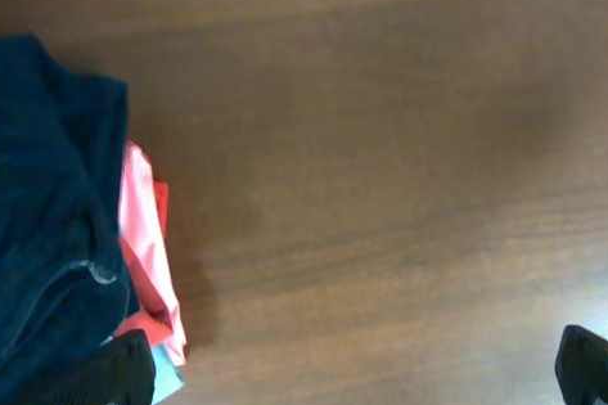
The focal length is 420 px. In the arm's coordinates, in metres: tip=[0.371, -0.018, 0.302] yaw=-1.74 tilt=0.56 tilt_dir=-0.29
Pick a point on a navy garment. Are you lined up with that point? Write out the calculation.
Navy garment: at (39, 289)
Going straight down, the gripper lands at: (333, 267)
Gap right in the image ≈ -0.159 m
Gap up in the image ≈ -0.003 m
Image right, in the arm's axes = (cos(yaw), sin(yaw)) = (cos(-1.74), sin(-1.74)) = (-0.168, -0.986)
Image up, in the arm's axes = (-sin(yaw), cos(yaw)) = (0.986, -0.168)
Move = gap right × image right + gap up × image up = -0.159 × (-0.168, -0.986) + (-0.003) × (0.986, -0.168) = (0.024, 0.157) m
Target = tip + move = (0.371, -0.018) + (0.024, 0.157) = (0.395, 0.139) m
Distance to move = √(0.024² + 0.157²) = 0.159 m
Lined up (within 0.02 m)? 0.159 ≥ 0.02, so no
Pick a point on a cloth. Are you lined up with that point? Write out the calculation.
Cloth: at (144, 196)
Going straight down, the gripper lands at: (333, 267)
Gap right in the image ≈ -0.169 m
Gap up in the image ≈ 0.062 m
Image right, in the arm's axes = (cos(yaw), sin(yaw)) = (cos(-1.74), sin(-1.74)) = (-0.168, -0.986)
Image up, in the arm's axes = (-sin(yaw), cos(yaw)) = (0.986, -0.168)
Move = gap right × image right + gap up × image up = -0.169 × (-0.168, -0.986) + 0.062 × (0.986, -0.168) = (0.090, 0.156) m
Target = tip + move = (0.371, -0.018) + (0.090, 0.156) = (0.461, 0.138) m
Distance to move = √(0.090² + 0.156²) = 0.180 m
Lined up (within 0.02 m)? 0.180 ≥ 0.02, so no
